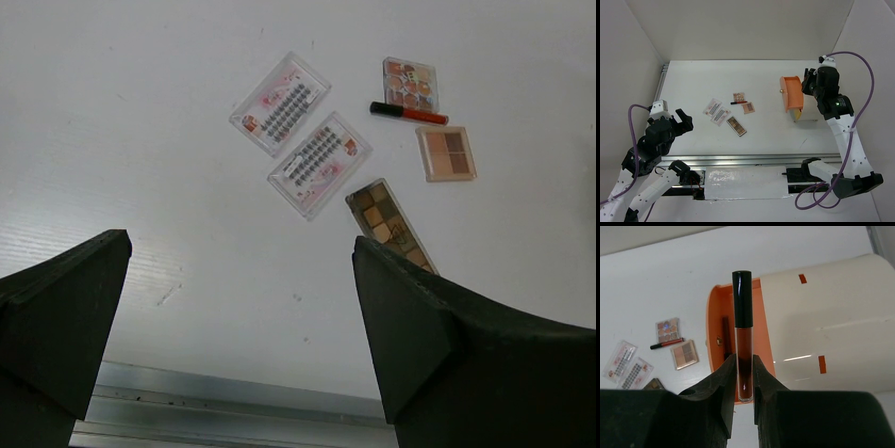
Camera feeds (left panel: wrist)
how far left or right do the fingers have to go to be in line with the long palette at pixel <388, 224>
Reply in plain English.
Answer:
The side offset from the fingertips to the long palette at pixel <388, 224> works out to 0.151 meters to the right.
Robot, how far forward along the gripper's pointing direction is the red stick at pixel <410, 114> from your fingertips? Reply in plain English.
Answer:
The forward offset of the red stick at pixel <410, 114> from the gripper's fingertips along the approach axis is 0.316 meters.
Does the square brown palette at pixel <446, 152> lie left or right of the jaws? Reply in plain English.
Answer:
Measured against the claw, the square brown palette at pixel <446, 152> lies right.
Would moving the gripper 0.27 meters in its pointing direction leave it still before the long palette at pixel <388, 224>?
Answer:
no
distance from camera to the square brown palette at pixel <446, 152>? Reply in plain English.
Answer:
In camera coordinates, the square brown palette at pixel <446, 152> has a depth of 0.509 meters.
